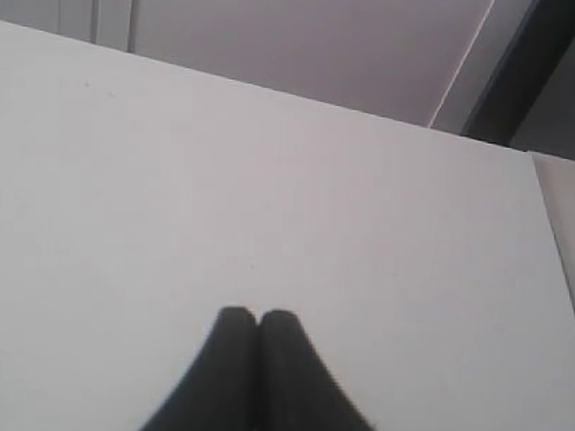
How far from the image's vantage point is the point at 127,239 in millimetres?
519

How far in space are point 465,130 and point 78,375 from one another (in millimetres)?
932

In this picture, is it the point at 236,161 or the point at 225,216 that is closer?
the point at 225,216

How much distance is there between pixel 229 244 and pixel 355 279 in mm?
102

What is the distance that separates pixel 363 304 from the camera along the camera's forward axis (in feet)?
1.736

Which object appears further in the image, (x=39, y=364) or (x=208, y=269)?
(x=208, y=269)

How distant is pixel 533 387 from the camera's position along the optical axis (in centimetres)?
51.5

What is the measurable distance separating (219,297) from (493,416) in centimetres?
20.5

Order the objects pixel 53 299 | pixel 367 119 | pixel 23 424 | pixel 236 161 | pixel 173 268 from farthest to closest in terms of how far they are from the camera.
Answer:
pixel 367 119 → pixel 236 161 → pixel 173 268 → pixel 53 299 → pixel 23 424

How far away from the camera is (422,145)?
27.31 inches

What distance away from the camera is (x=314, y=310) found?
1.686ft

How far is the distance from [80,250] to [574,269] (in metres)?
0.421

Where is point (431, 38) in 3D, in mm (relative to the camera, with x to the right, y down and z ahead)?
(230, -283, 1098)

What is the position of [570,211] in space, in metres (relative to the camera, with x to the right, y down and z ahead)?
(0.273, -0.005, 0.683)

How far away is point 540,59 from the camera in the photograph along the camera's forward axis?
1.056 metres

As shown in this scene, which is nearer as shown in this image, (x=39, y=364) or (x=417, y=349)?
(x=39, y=364)

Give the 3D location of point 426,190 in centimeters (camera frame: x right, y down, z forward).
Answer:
(12.9, -2.4, 64.5)

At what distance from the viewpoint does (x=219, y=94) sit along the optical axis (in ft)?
2.228

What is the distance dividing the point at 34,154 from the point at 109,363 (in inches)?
8.23

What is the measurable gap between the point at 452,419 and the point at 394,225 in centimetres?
17.8

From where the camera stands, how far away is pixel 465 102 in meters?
1.179

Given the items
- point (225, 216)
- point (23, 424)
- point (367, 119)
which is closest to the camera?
point (23, 424)

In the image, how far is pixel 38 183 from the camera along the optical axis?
1.768 ft
